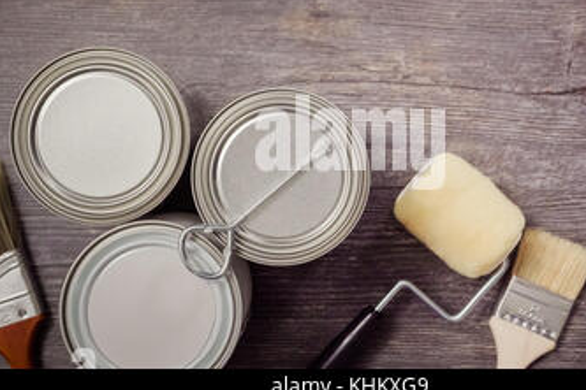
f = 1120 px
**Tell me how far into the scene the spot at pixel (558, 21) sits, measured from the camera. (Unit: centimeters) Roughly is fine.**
78

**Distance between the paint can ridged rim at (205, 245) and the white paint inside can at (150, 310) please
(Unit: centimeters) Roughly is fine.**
6

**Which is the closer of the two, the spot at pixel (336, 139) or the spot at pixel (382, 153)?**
spot at pixel (336, 139)

